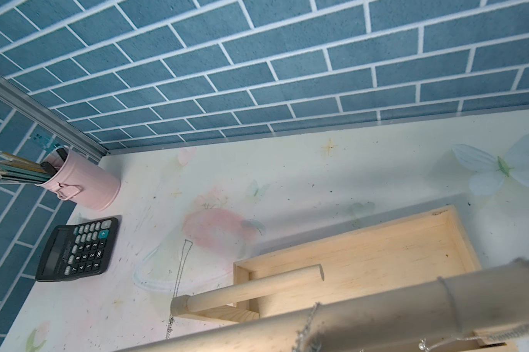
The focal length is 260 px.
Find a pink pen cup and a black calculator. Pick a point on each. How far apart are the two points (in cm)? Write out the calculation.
Pink pen cup: pixel (81, 182), depth: about 55.0 cm
Black calculator: pixel (76, 255), depth: about 54.0 cm
Offset across the image: about 14.2 cm
Depth offset = 55.0 - 54.0 = 1.0 cm
Straight-line distance = sqrt(offset across the image^2 + depth offset^2) = sqrt(14.2^2 + 1.0^2) = 14.2 cm
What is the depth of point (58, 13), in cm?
40.4
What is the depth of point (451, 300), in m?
0.09
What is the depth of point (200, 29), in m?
0.39
